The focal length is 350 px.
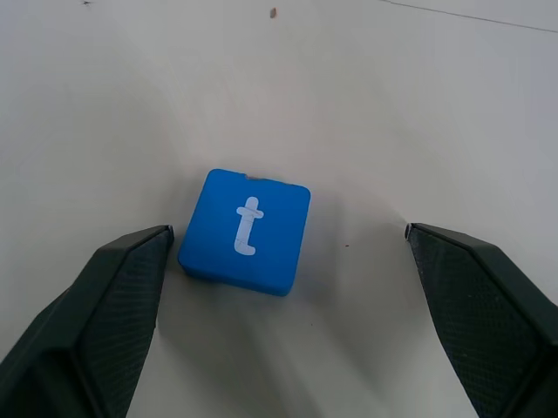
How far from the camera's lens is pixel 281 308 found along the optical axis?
0.099m

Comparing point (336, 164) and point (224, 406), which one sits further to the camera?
point (336, 164)

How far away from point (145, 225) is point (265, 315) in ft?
0.154

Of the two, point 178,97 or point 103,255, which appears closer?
point 103,255

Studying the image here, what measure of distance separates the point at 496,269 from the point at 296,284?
5.2cm

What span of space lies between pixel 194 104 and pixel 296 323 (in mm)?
86

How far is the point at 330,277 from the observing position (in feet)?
0.339

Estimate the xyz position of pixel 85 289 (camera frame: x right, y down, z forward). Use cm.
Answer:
(-3.4, 1.5, 6.2)

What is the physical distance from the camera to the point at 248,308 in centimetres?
9.9

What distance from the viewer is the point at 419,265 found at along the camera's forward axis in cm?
9.4

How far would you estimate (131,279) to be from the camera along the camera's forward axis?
0.072 meters

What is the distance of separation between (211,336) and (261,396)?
0.020 metres

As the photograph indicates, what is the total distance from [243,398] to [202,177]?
0.223ft

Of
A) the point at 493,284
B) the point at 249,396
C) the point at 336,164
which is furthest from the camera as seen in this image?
the point at 336,164

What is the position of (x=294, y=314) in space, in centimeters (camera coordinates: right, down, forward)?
(0.6, 3.0, 9.8)

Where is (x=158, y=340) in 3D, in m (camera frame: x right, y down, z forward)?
(-0.031, 0.036, 0.092)

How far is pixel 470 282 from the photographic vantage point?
0.233 feet

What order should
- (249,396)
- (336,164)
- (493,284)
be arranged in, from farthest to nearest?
(336,164)
(249,396)
(493,284)

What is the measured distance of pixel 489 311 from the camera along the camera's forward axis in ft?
0.212

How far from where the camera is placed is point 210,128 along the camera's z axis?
0.125 metres

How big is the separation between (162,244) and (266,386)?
46 millimetres

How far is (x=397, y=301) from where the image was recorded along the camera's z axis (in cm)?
9.9

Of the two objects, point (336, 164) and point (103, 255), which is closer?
point (103, 255)
